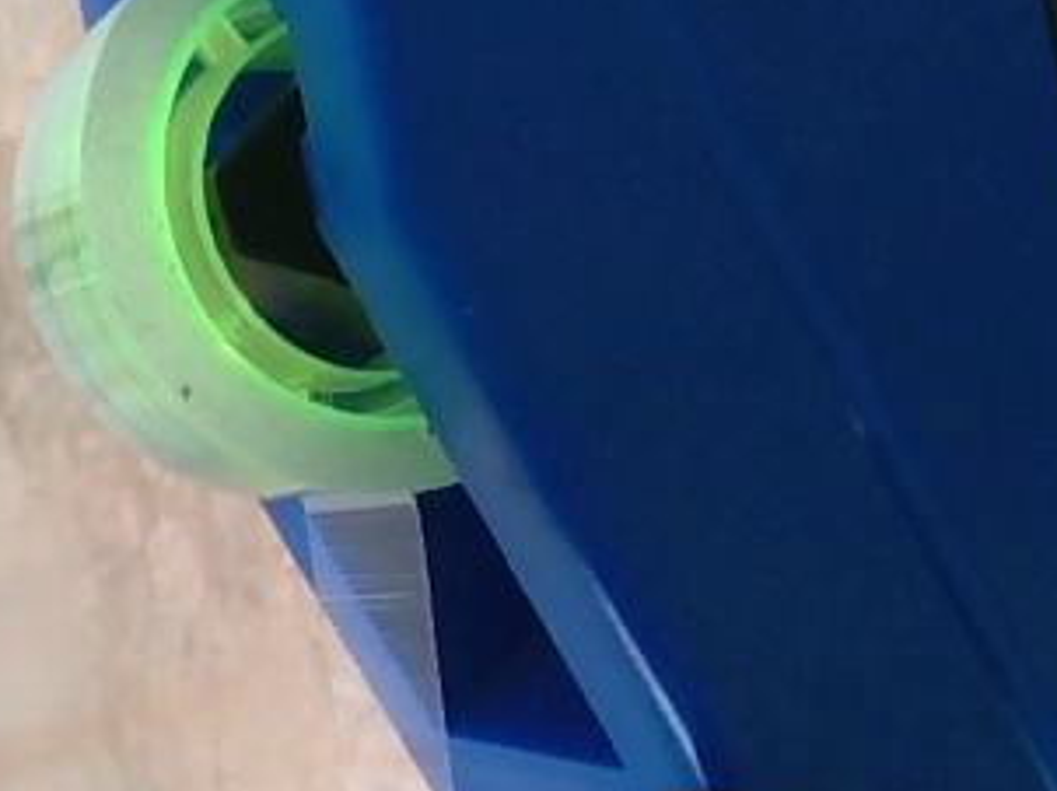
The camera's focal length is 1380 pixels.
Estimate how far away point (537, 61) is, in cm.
8.9
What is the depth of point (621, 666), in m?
0.092
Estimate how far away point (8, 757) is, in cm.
61.4
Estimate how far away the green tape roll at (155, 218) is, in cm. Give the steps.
Physical span ≈ 3.7 cm
Opposite edges: (104, 19), (281, 495)
Span in the image = √((281 - 104)² + (495 - 19)²) = 508 px
Depth = focal length × physical span / span in the image = 1380 × 3.7 / 508 = 10.1 cm
